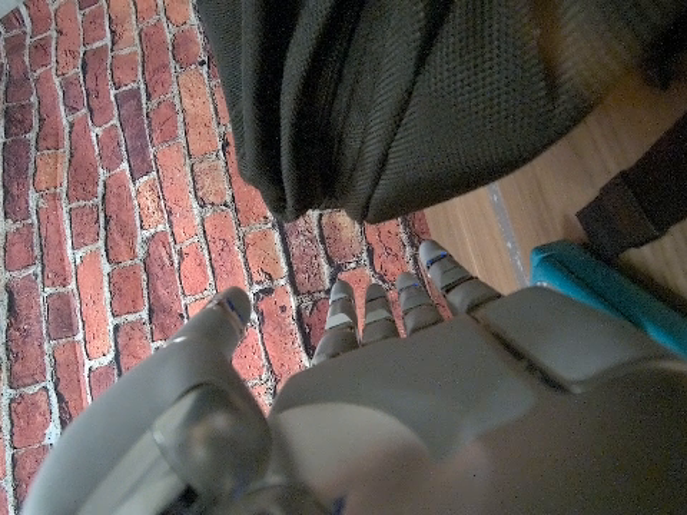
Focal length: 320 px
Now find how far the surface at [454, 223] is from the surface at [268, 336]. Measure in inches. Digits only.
12.9

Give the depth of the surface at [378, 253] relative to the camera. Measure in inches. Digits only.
21.1

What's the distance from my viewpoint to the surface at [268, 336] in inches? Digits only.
20.5

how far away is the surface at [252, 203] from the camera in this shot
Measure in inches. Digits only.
22.3

